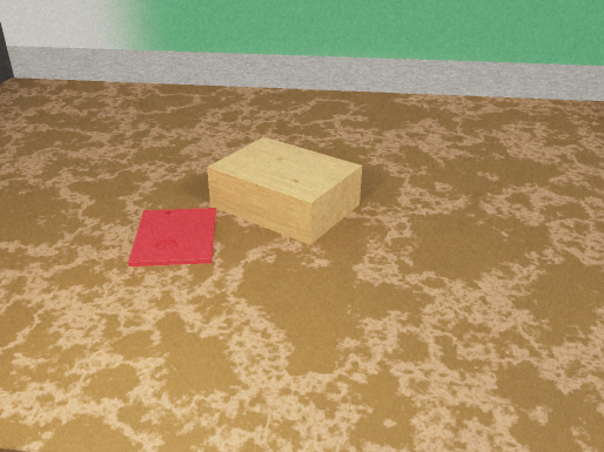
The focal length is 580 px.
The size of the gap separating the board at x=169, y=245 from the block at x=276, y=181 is 0.009 meters.
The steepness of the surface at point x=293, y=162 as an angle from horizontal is 0°.
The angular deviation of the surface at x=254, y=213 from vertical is 0°.
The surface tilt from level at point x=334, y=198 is 90°.
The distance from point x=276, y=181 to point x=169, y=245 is 0.202 meters.
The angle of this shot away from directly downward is 58°.
